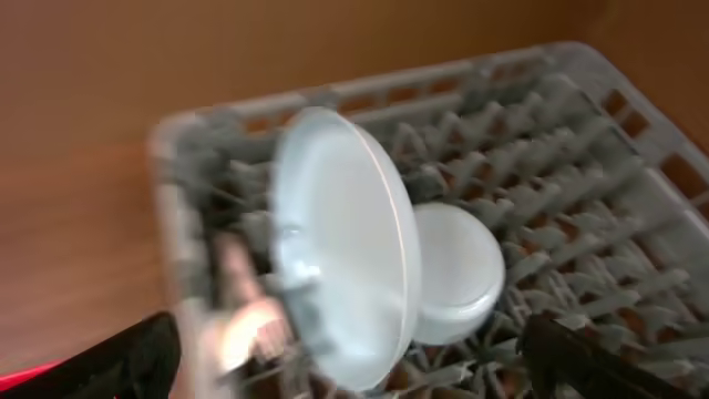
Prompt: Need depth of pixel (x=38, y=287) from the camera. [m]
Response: It's roughly 0.323 m from the lens.

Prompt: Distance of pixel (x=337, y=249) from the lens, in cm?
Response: 24.7 cm, roughly.

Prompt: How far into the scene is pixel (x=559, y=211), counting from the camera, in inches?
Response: About 15.4 in.

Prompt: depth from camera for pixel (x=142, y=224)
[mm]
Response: About 365 mm.

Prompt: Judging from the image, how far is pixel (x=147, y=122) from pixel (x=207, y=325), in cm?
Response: Around 27.0 cm, point to point.

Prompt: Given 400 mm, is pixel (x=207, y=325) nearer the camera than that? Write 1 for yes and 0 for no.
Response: 1

